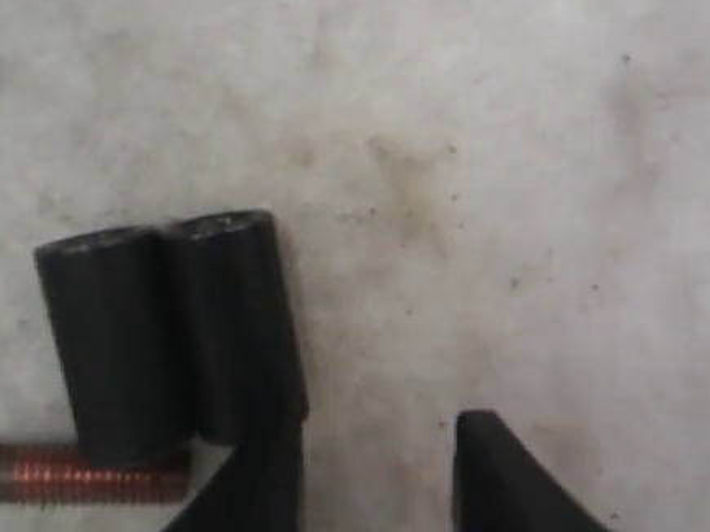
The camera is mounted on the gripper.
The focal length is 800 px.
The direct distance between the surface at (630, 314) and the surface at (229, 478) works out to 3 inches.
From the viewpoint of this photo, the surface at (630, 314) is 6 inches away.
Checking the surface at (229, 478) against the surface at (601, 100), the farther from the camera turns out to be the surface at (601, 100).
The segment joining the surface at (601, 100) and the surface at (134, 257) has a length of 3 inches.
